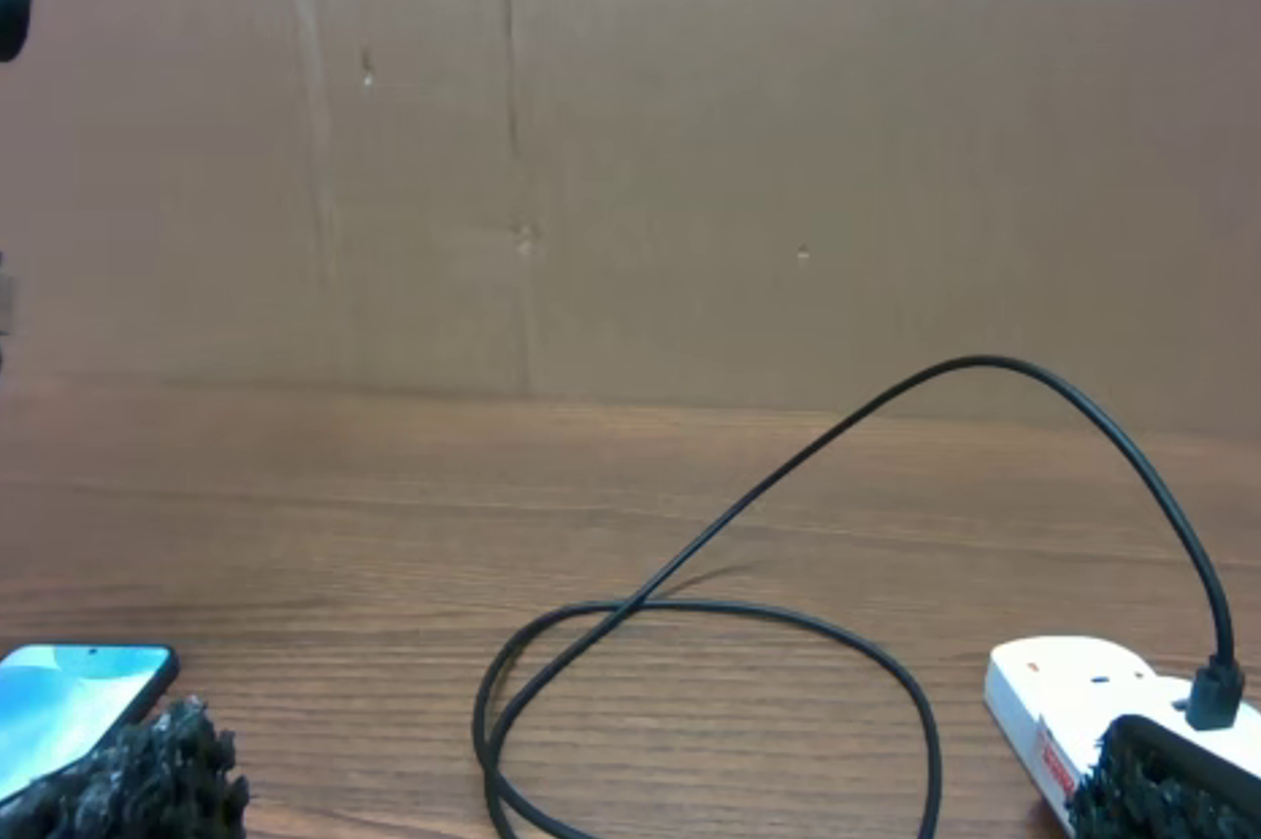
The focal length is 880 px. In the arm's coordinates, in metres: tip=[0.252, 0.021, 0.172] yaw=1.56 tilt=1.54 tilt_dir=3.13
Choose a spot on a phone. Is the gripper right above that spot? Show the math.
Phone: at (50, 699)
Going straight down, the gripper lands: below the picture
Offset right in the picture: about -0.250 m
Offset up in the picture: about 0.194 m
Picture right, in the arm's axes = (cos(yaw), sin(yaw)) = (cos(1.56), sin(1.56)) = (0.011, 1.000)
Picture up, in the arm's axes = (-sin(yaw), cos(yaw)) = (-1.000, 0.011)
Move = offset right * picture right + offset up * picture up = -0.250 * (0.011, 1.000) + 0.194 * (-1.000, 0.011) = (-0.197, -0.248) m
Goal = tip + move = (0.252, 0.021) + (-0.197, -0.248) = (0.055, -0.227) m
Distance to move = sqrt((-0.197)^2 + (-0.248)^2) = 0.317 m
Lined up (within 0.02 m)? 0.317 >= 0.02, so no
